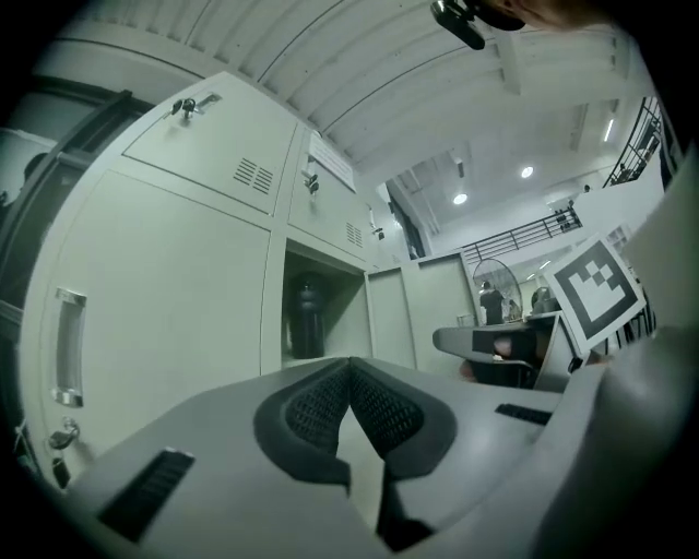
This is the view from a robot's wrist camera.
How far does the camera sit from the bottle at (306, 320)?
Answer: 0.351 m or so.
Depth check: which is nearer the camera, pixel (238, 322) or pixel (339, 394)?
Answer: That would be pixel (339, 394).
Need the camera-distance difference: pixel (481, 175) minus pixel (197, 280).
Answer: The gap is 4.085 m.
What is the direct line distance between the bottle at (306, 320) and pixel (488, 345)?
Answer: ~0.326 m
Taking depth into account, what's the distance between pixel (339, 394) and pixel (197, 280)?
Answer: approx 0.192 m
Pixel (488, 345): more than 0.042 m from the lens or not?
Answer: Yes.
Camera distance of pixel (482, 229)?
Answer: It's 5.329 m away.
